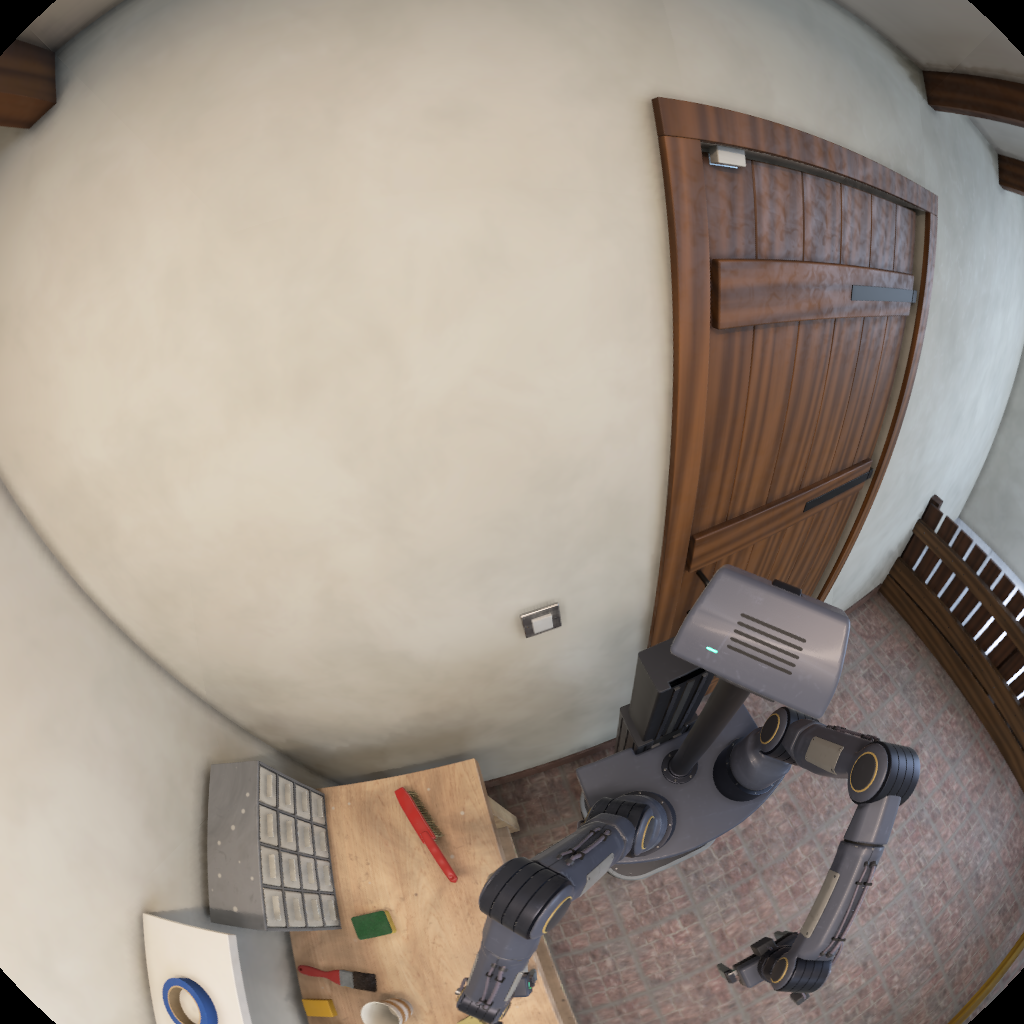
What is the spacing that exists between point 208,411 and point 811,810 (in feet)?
7.75

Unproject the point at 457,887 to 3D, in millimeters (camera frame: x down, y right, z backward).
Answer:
(869, -126, -671)

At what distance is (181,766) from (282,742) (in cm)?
40.2

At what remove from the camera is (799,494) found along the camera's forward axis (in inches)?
36.18

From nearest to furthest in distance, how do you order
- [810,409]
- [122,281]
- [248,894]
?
[122,281] < [248,894] < [810,409]

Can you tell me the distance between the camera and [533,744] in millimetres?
1373

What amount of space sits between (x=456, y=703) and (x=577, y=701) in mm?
418

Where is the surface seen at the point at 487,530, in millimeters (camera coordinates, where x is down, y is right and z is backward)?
(31, -41, -690)

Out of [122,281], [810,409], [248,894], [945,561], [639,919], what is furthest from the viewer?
[945,561]

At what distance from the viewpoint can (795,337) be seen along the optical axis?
2.100 ft

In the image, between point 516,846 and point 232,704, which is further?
point 516,846

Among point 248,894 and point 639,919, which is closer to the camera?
point 248,894

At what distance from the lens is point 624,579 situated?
34.63 inches

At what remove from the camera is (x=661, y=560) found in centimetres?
86.8

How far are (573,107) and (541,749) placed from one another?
5.918 feet

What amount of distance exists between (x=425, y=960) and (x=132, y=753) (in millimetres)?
777

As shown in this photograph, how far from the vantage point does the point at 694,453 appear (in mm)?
689

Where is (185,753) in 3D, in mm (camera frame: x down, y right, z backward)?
(560, -757, -628)

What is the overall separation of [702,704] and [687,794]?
1.13 meters

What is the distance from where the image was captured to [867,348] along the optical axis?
705 millimetres

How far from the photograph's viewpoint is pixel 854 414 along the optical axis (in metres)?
0.83

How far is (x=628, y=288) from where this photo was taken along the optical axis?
498mm

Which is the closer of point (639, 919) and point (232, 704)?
point (232, 704)
